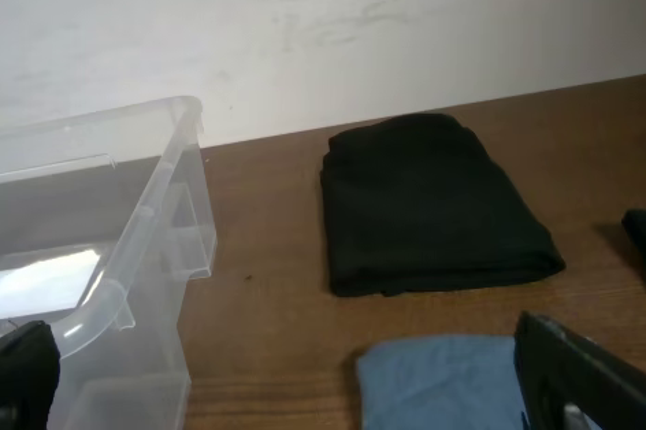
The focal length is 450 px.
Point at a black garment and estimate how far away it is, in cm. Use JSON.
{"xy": [433, 230], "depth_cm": 34.8}
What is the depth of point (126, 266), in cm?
20.3
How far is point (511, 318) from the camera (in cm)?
29.5
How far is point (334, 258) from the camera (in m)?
0.35
